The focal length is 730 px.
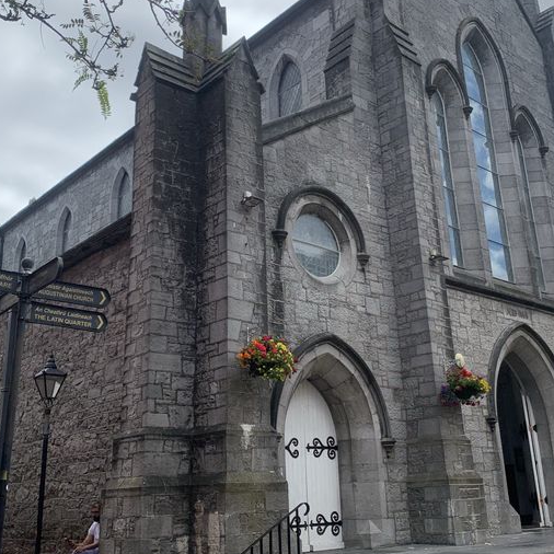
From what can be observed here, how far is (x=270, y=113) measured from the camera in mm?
18664

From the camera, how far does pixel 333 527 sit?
1176 centimetres

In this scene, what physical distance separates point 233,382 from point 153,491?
1.67 metres

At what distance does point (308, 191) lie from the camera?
40.4ft

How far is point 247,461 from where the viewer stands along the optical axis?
31.2 ft

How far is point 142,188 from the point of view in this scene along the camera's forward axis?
10913 mm

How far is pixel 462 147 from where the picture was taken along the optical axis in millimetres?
16656

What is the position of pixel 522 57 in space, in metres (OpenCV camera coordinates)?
(6.78, -6.06, 19.91)

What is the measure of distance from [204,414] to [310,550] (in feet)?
10.0

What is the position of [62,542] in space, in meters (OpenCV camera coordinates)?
(-3.27, 4.05, 11.37)

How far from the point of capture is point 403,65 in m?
14.4

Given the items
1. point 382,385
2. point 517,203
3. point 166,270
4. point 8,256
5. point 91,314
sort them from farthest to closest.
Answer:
point 8,256, point 517,203, point 382,385, point 166,270, point 91,314

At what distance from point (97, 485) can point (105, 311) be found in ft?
8.77

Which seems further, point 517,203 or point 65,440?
point 517,203

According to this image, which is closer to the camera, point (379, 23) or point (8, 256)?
point (379, 23)

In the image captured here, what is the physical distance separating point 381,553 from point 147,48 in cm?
838

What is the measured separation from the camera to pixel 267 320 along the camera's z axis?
10604 mm

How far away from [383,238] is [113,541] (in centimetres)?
712

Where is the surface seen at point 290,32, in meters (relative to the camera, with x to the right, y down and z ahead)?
(0.34, -6.14, 18.13)

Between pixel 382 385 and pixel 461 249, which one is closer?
pixel 382 385

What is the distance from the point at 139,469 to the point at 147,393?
96cm

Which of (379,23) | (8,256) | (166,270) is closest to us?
(166,270)

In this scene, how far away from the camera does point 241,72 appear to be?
1139cm
